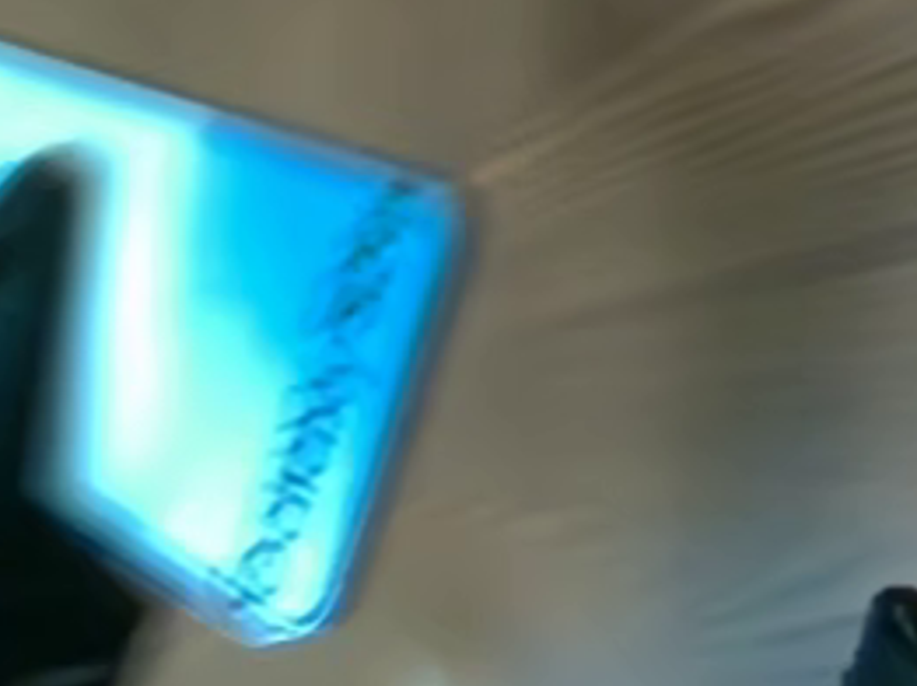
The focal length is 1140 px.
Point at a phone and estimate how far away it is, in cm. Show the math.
Position in the image: (264, 243)
Edge pixels: (42, 500), (181, 99)
Apparent size = √((181 - 42)² + (500 - 99)²) = 424 px
True size ≈ 7.4 cm
Distance = focal length · true size / apparent size = 1140 · 7.4 / 424 = 19.9 cm
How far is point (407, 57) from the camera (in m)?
0.566
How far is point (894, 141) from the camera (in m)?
0.291
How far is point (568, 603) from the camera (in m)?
0.658
